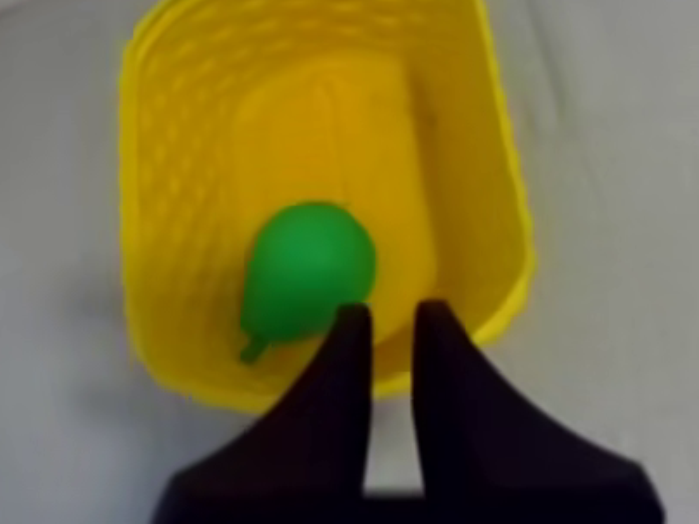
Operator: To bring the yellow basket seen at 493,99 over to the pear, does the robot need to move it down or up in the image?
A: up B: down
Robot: B
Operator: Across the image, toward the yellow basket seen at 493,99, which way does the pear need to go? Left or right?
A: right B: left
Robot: A
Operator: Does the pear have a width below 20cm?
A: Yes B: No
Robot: A
